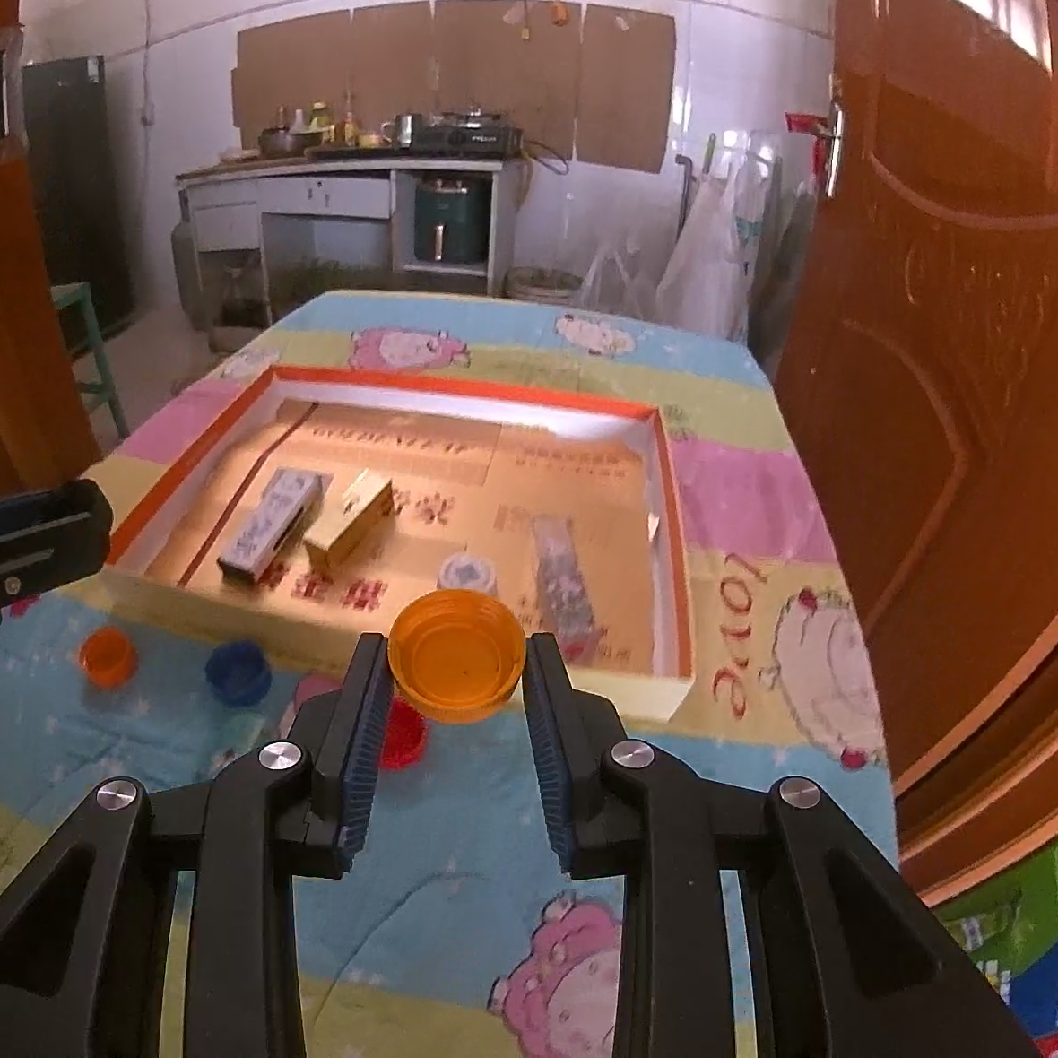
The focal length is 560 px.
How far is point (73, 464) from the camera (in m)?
0.349
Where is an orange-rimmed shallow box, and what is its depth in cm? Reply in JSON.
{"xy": [479, 461], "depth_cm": 36.5}
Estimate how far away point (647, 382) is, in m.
0.481
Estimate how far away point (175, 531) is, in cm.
31.0
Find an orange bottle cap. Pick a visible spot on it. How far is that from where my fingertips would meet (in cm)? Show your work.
Where the fingertips would meet: pixel (465, 658), depth ≈ 12.9 cm
Orange bottle cap: pixel (454, 646), depth ≈ 12.2 cm
Forward = object depth − fingertip depth = 12.2 − 12.9 = -0.7 cm
Right of the fingertips ≈ -0.3 cm
Down from the fingertips ≈ -0.5 cm
Straight-line distance = √(forward² + right² + down²) = √((-0.7)² + (-0.3)² + (-0.5)²) = 0.9 cm
